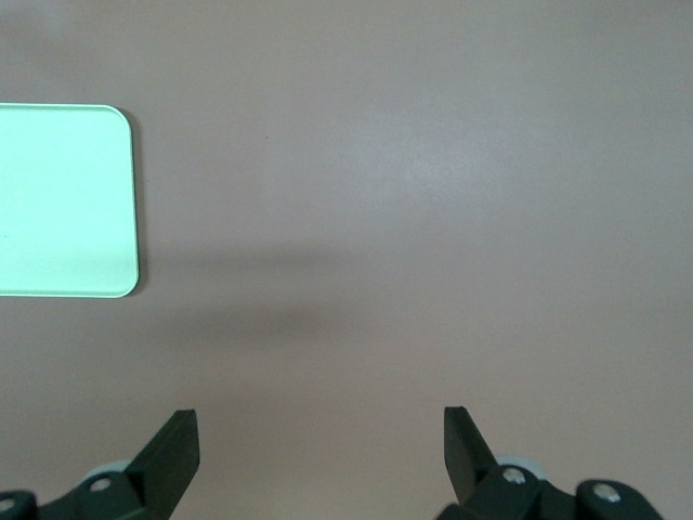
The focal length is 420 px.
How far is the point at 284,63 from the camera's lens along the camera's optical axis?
55.5 cm

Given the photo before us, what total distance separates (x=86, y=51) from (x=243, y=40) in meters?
0.21

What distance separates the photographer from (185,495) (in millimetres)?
657

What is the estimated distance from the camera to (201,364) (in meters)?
0.62

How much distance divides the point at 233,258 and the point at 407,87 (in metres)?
0.34

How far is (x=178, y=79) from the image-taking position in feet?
1.84

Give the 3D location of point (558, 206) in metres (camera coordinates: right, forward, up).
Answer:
(0.290, 0.579, 0.077)

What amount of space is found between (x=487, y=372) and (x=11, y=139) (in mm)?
751

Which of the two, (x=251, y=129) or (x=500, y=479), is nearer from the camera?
(x=500, y=479)

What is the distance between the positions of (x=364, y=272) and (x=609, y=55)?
1.423 feet

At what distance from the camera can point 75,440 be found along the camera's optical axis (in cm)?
64.5

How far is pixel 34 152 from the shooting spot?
0.58 metres

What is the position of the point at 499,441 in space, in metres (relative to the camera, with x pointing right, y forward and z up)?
(0.229, 0.635, -0.274)

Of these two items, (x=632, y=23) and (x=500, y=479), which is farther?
(x=632, y=23)

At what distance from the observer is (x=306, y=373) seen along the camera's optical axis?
0.62 m

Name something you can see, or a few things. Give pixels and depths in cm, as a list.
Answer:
- tray (65,199): 58.5 cm

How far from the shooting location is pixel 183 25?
0.55 metres

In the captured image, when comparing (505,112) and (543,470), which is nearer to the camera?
(505,112)
